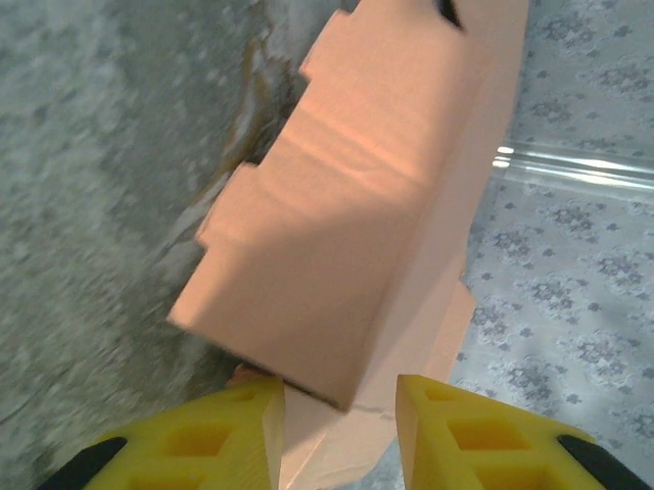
From the lens, the spot at column 620, row 257 is about 50.5 cm away.
Taking depth into account, the spot at column 568, row 90 and the spot at column 508, row 448 are 53.3 cm apart.
A string stretched from the spot at column 195, row 180 to the spot at column 410, row 469 would measure 6.7 cm.
The distance between the lens and the spot at column 274, row 307 is 8.3 cm.
Of the spot at column 195, row 180 and the spot at column 632, row 346, the lower depth value goes to the spot at column 195, row 180.
From where the picture was taken, the spot at column 568, row 90 is about 47.6 cm away.
